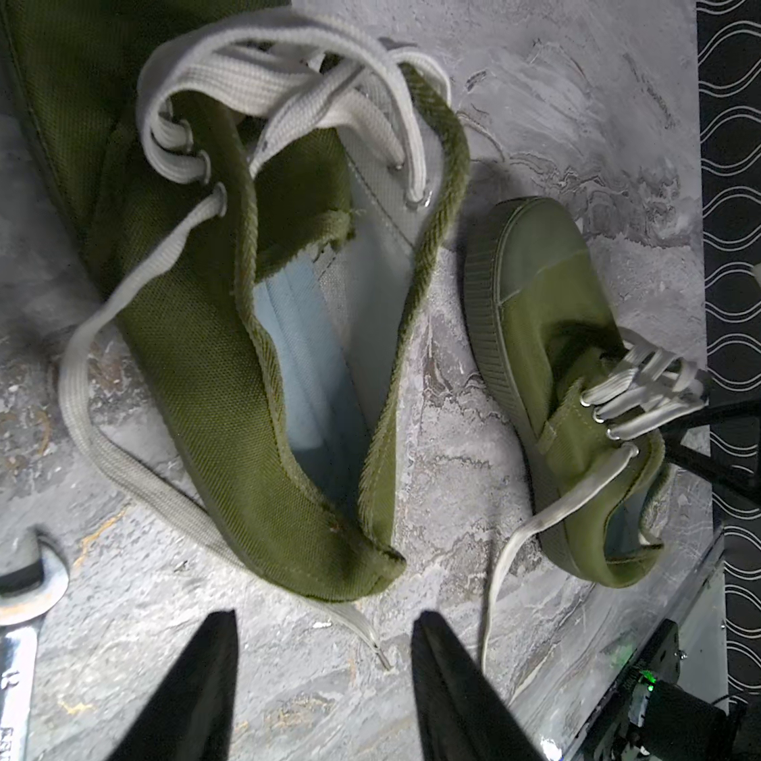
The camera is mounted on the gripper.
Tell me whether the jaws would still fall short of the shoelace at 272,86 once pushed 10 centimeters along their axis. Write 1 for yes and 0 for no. 0
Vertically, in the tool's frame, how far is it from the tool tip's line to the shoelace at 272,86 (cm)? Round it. up 10
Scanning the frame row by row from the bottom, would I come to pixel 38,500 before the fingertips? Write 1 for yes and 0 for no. 0
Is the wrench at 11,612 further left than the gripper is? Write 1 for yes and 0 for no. 1
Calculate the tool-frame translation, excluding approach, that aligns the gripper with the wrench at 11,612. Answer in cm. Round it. left 10, down 4
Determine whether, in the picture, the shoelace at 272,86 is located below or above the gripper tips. above
